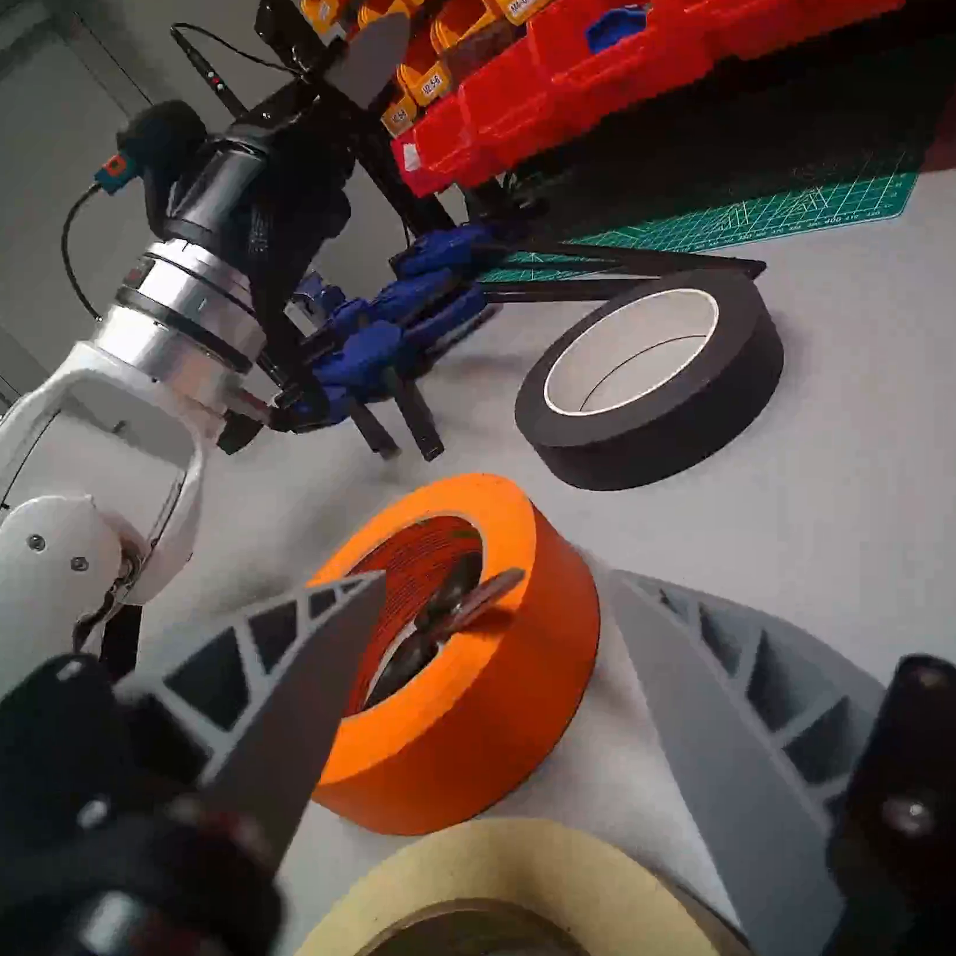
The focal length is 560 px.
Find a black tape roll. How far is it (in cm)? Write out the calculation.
Position in the image: (617, 428)
Edges: (536, 451), (768, 313)
Span in the image = √((768 − 536)² + (451 − 313)²) = 270 px
Physical span ≈ 9.8 cm
Depth = focal length × physical span / span in the image = 560 × 9.8 / 270 = 20.3 cm
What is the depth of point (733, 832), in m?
0.068
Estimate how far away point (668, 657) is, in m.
0.089
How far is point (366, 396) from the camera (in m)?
0.481
